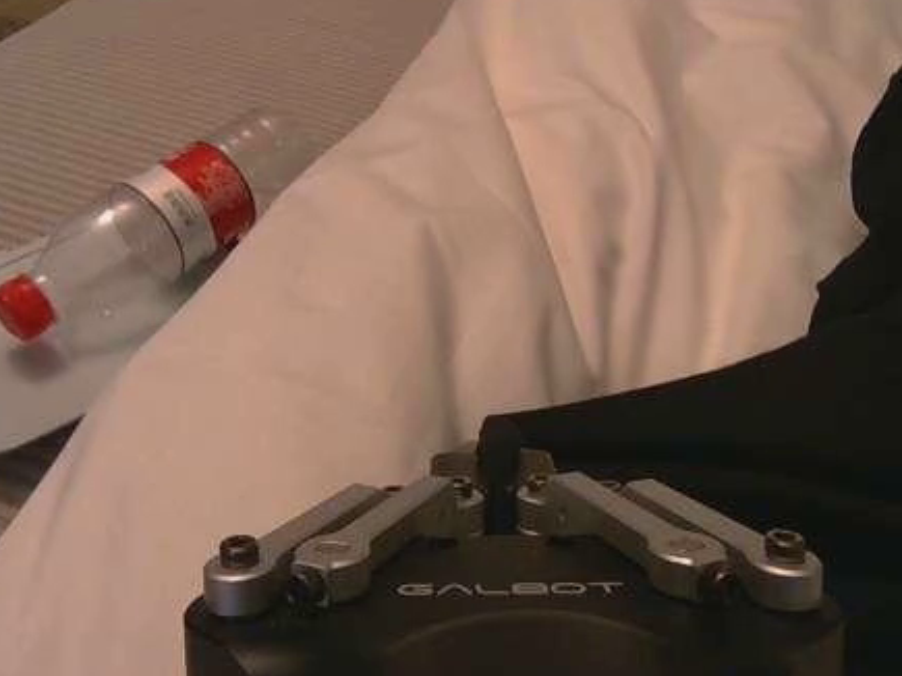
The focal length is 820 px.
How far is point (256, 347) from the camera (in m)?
0.228
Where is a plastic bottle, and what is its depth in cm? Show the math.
Position in the image: (168, 220)
Endpoints: (53, 327), (280, 114)
Size in the image = √((280 - 53)² + (327 - 114)²) = 311 px
Real size ≈ 19.3 cm
Depth = focal length × real size / size in the image = 820 × 19.3 / 311 = 50.9 cm
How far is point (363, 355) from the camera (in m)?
0.227
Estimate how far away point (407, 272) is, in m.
0.257
